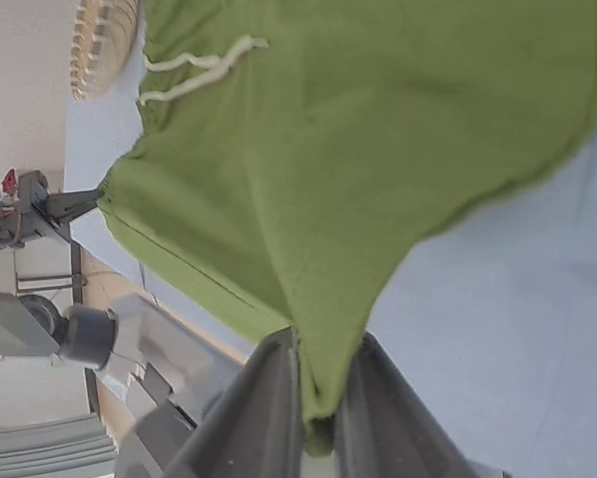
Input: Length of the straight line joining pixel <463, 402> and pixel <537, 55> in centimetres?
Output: ~17.7 cm
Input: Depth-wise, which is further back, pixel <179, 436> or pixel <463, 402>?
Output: pixel <179, 436>
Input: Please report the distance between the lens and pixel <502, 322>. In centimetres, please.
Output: ~18.4 cm
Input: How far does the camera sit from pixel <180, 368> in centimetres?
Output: ~44.1 cm
